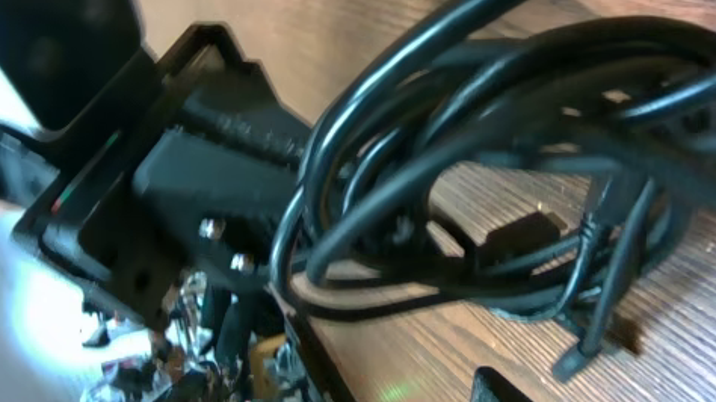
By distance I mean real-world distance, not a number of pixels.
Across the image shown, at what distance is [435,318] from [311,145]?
0.690 feet

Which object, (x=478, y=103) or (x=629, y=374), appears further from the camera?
(x=629, y=374)

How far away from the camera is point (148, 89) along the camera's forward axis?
0.152m

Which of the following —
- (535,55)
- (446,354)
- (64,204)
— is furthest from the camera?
(446,354)

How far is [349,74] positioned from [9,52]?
0.244 metres

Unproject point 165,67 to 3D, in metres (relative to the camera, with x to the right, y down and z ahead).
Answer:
(-0.064, -0.045, 0.163)

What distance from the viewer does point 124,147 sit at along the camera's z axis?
14.3 cm

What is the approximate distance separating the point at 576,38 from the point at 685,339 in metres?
0.116

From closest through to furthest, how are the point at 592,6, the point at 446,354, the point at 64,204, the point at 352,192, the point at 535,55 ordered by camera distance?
the point at 535,55
the point at 352,192
the point at 64,204
the point at 592,6
the point at 446,354

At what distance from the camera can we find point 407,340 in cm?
32.9

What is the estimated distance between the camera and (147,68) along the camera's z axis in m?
0.148

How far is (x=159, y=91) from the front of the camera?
0.511ft

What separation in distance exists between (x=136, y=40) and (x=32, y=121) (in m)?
0.036

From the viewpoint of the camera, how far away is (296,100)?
434 mm

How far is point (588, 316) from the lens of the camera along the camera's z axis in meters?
0.147

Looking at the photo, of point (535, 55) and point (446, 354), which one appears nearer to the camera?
point (535, 55)

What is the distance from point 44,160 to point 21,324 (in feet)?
11.433

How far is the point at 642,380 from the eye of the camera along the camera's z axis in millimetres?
168

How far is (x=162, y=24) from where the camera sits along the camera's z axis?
0.785m

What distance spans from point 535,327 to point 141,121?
0.176m

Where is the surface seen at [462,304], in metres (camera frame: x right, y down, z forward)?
(0.056, 0.055, 0.260)

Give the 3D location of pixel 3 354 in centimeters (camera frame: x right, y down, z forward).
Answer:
(-213.3, 92.4, 289.7)

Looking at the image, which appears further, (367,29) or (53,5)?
(367,29)
